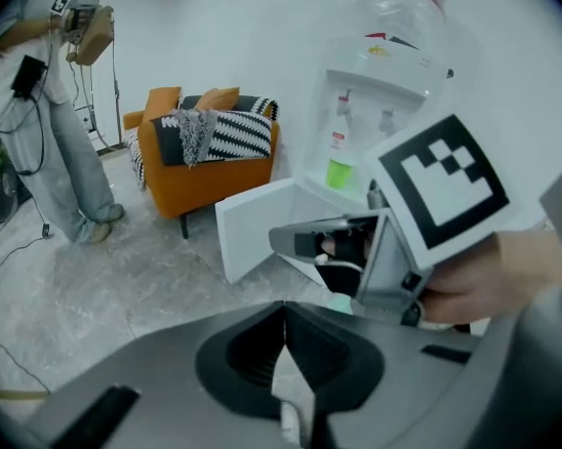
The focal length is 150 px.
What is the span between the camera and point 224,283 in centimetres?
60.5

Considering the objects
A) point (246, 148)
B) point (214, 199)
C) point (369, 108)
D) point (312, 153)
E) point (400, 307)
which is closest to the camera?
point (400, 307)

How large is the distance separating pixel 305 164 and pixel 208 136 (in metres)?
0.375

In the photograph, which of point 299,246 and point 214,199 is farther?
point 214,199

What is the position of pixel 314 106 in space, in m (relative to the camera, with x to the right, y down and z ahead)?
(0.089, -0.322, 0.354)

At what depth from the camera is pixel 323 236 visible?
4.34 inches

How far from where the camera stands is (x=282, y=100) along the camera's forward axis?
2.366 ft

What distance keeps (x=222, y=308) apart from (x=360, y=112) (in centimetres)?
77.2

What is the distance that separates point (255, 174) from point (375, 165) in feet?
2.842

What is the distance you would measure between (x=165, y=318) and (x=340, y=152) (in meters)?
0.815

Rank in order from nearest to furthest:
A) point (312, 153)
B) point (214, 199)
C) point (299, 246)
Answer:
1. point (299, 246)
2. point (312, 153)
3. point (214, 199)

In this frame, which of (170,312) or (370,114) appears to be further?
(170,312)

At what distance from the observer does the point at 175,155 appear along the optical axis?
0.462 meters

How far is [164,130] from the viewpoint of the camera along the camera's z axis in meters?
0.396

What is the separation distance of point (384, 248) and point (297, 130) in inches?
33.72

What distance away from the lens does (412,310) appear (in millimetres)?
78

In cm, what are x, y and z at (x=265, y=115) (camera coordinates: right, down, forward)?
(-9.3, -62.2, 77.2)

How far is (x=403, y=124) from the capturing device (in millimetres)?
269

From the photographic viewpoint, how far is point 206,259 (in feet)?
2.209

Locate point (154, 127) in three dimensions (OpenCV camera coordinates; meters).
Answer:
(-0.418, -0.319, 0.377)

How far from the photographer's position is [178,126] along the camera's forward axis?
0.421 metres

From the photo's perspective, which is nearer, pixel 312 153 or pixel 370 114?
pixel 370 114

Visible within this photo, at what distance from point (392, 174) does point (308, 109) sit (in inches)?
32.32
